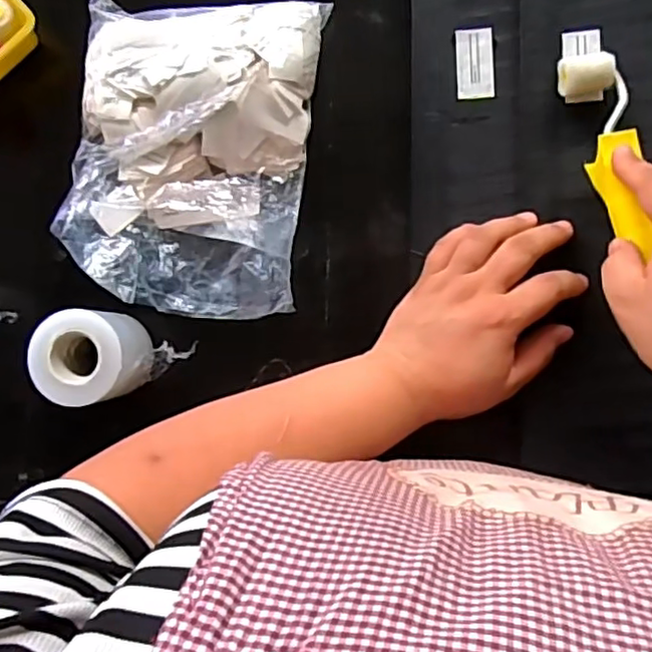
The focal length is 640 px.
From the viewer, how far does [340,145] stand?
18.33 inches

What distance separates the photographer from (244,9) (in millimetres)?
449

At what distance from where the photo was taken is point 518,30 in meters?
0.453

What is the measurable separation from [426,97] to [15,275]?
36.0 centimetres

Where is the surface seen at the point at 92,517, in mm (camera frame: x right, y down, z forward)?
(-108, 89, 296)

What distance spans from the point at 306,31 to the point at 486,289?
223mm

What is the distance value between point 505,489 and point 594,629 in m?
0.111

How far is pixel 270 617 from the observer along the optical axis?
0.636 ft

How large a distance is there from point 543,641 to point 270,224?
0.298 metres

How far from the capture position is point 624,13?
443 millimetres

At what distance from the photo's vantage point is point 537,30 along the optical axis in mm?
451

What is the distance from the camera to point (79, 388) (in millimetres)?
409

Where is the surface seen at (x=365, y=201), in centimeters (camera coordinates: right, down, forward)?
(2.9, -9.2, 46.5)

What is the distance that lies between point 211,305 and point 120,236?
0.273ft

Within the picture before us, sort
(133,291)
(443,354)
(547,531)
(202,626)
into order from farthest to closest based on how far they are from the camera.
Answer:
(133,291) > (443,354) > (547,531) > (202,626)

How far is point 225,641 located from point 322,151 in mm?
358

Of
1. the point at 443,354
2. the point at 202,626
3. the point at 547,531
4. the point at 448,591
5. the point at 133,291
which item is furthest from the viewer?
the point at 133,291

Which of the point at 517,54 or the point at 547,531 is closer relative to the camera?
the point at 547,531

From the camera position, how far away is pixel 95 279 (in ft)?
1.424

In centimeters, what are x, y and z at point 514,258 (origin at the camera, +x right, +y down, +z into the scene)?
(12.0, -4.4, 41.0)

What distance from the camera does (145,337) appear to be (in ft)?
1.529

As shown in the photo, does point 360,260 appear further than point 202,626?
Yes
